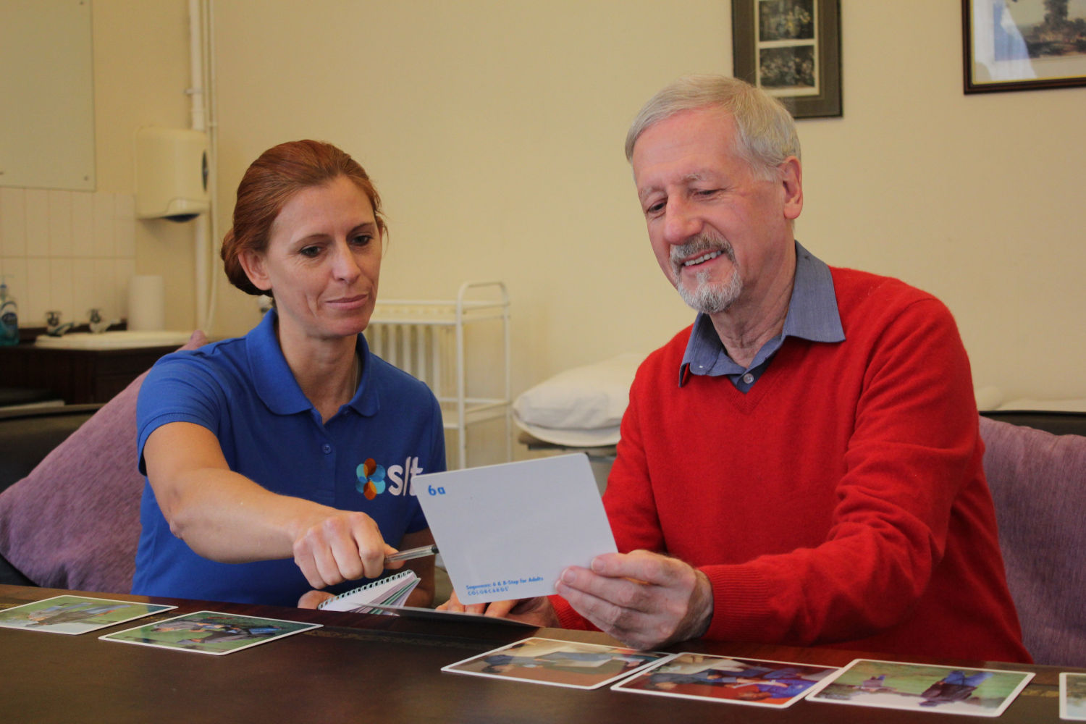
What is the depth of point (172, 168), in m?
4.31
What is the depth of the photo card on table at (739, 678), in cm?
90.3
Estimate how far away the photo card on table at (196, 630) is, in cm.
113.3
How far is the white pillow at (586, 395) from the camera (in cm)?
311.1
